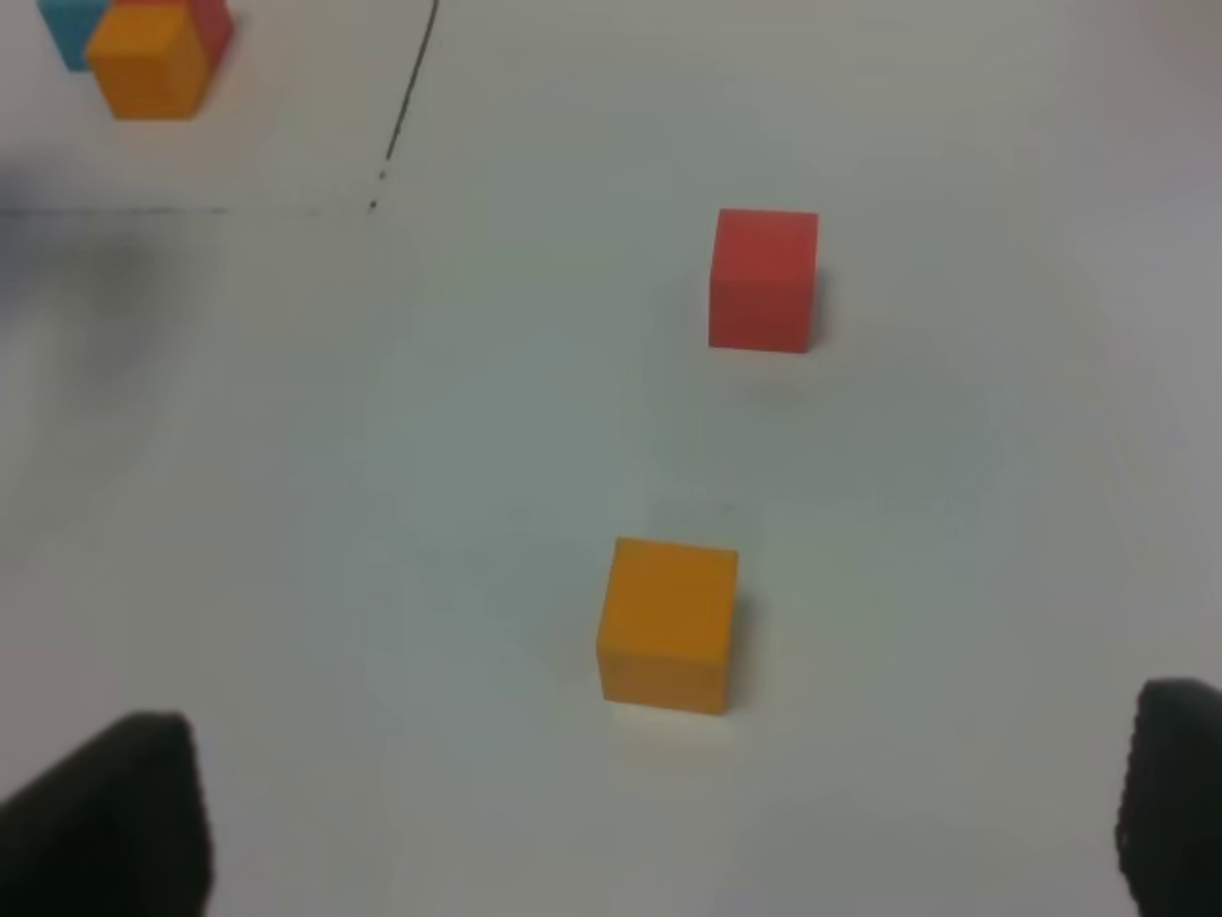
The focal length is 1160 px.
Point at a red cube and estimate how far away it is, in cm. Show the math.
Location: (764, 281)
Edge pixels: (758, 350), (768, 211)
Size in the image = √((768 - 758)² + (350 - 211)²) = 139 px
Physical size ≈ 5.5 cm
Distance = focal length · physical size / size in the image = 1160 · 5.5 / 139 = 45.9 cm
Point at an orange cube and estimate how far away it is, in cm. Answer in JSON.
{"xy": [667, 623], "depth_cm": 35.6}
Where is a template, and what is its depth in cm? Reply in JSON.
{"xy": [144, 46], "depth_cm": 54.0}
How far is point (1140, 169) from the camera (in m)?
0.545
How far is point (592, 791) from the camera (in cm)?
36.1
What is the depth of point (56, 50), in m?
0.602
